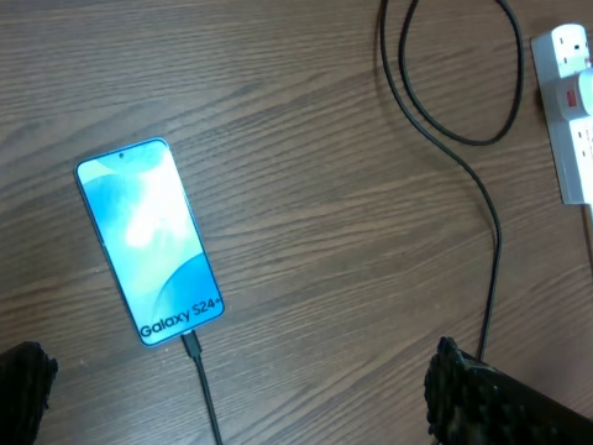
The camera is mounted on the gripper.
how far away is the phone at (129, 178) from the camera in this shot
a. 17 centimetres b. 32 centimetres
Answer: b. 32 centimetres
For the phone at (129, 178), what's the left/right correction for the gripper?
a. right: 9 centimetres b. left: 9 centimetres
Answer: b. left: 9 centimetres
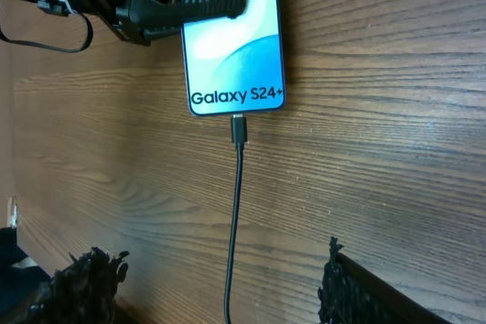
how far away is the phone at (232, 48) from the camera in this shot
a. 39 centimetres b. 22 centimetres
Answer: b. 22 centimetres
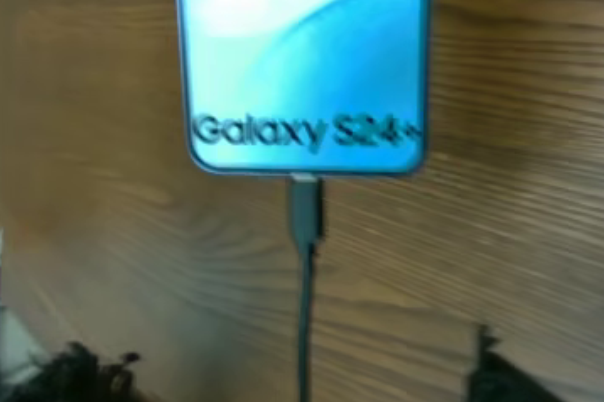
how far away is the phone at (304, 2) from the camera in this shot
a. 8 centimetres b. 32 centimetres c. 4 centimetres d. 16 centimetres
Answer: d. 16 centimetres
